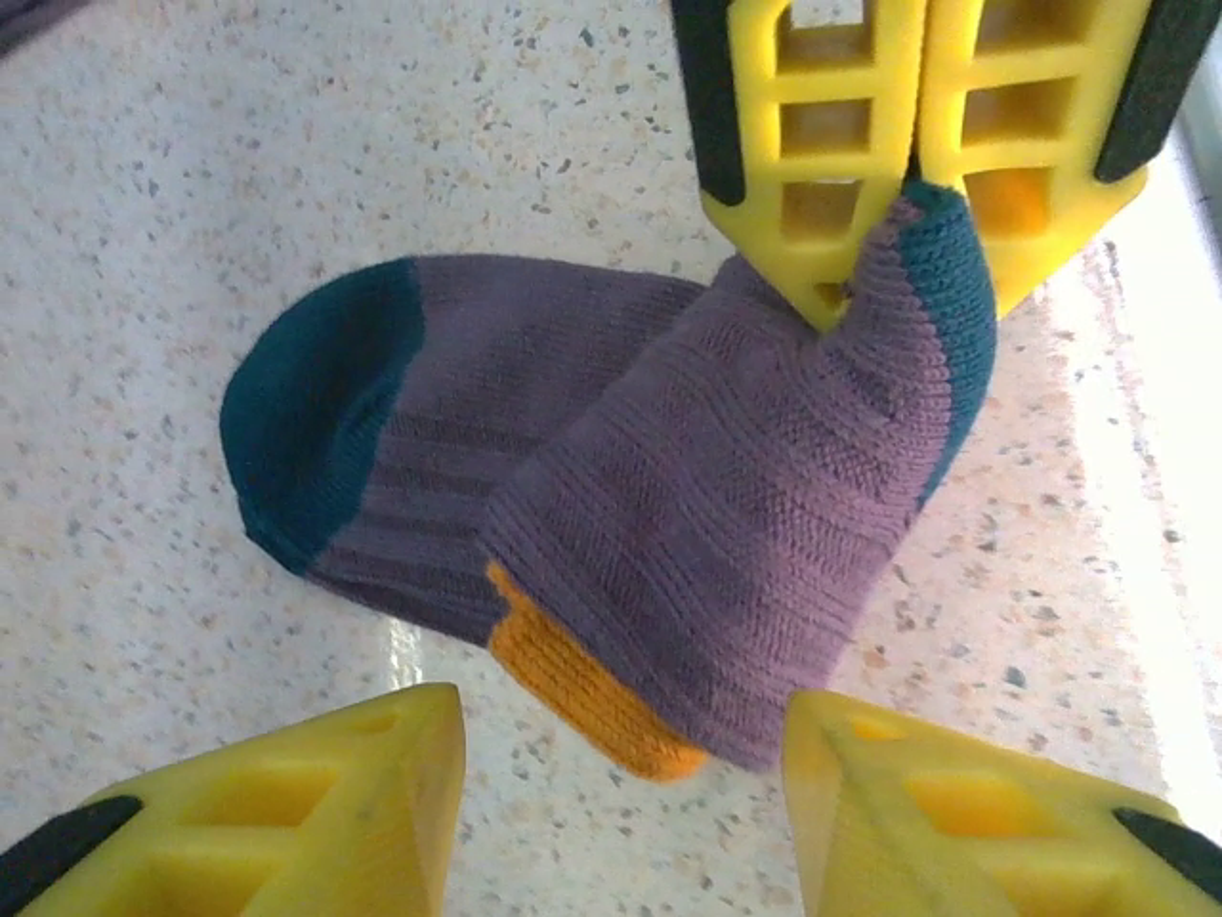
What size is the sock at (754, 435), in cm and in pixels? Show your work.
Physical size ~ 9.0 cm
Endpoints: (575, 725), (909, 185)
Size in the image = sqrt((909 - 575)**2 + (725 - 185)**2) = 635 px
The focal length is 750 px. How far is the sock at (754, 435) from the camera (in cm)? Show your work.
Depth = focal length * physical size / size in the image = 750 * 9.0 / 635 = 10.6 cm
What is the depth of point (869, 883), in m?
0.062
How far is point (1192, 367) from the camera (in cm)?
13.6
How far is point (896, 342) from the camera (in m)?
0.093
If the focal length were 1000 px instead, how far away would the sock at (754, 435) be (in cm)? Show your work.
Depth = focal length * physical size / size in the image = 1000 * 9.0 / 635 = 14.2 cm
